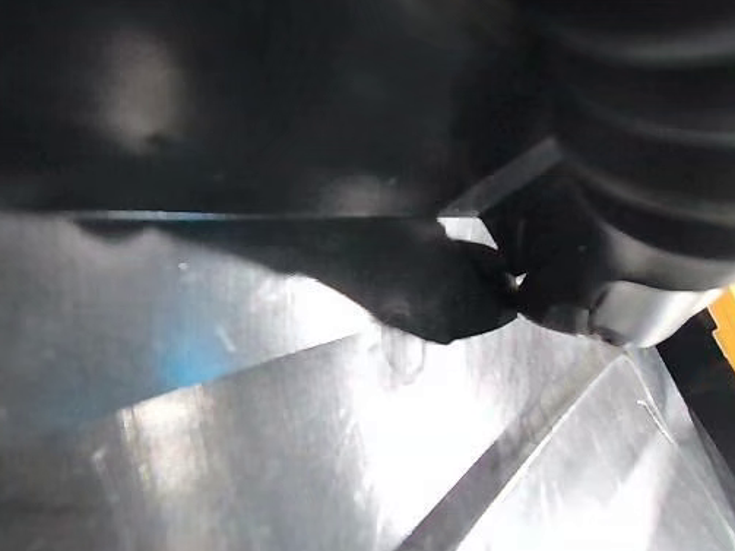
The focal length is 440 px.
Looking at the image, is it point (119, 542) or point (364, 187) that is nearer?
point (119, 542)

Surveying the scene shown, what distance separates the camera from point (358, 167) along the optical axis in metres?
0.10

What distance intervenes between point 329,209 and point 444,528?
0.08 meters

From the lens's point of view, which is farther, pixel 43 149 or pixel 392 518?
pixel 392 518

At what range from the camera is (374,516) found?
91 millimetres

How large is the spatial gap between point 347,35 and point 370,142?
0.03 metres

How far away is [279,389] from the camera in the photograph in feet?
0.29

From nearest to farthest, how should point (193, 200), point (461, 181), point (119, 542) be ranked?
point (119, 542) < point (193, 200) < point (461, 181)

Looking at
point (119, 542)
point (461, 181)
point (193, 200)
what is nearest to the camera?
point (119, 542)

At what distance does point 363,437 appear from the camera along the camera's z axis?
0.10m

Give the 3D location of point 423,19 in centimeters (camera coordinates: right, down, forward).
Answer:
(0.8, -3.6, 6.5)

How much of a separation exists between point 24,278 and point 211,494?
0.149 feet

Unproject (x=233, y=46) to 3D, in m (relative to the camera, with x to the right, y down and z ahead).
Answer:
(-0.018, -0.030, 0.060)

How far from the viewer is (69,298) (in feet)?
0.23

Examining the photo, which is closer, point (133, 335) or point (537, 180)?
point (133, 335)

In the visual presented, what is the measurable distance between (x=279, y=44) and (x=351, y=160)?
3.2 centimetres

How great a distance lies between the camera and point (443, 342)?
12.1cm

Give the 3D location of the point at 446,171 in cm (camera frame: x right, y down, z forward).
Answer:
(1.9, -2.4, 10.7)

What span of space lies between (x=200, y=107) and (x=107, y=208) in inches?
1.09

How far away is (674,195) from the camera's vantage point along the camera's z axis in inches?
3.12

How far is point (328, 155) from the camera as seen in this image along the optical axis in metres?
0.09

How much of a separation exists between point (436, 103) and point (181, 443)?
7.5 cm

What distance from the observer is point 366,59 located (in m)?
0.07
